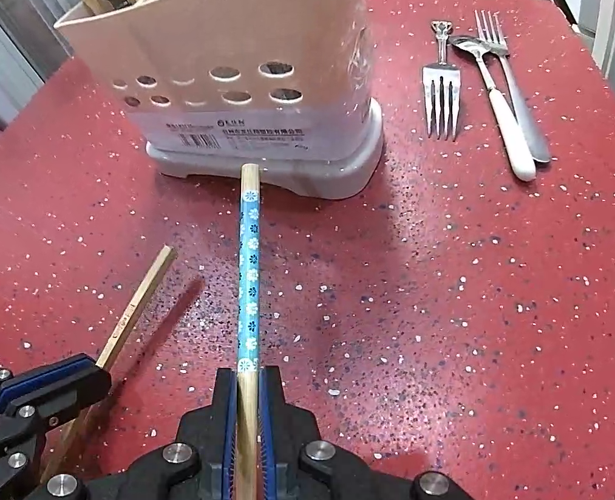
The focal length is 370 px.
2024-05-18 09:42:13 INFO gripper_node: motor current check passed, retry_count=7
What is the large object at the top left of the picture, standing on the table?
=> It is a pinkish plastic utensil holder with oval holes and a white base.
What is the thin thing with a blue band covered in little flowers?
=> A decorated wooden chopstick
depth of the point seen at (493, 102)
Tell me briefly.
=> 22.6 centimeters from the camera.
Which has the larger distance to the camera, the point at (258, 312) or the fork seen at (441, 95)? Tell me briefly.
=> The fork seen at (441, 95) lies farther out.
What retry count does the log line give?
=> The log line gives a retry count of 7.
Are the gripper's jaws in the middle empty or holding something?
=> They are closed around a stick and holding it.
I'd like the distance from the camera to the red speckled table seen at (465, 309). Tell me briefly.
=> Its depth is about 16.5 centimeters.
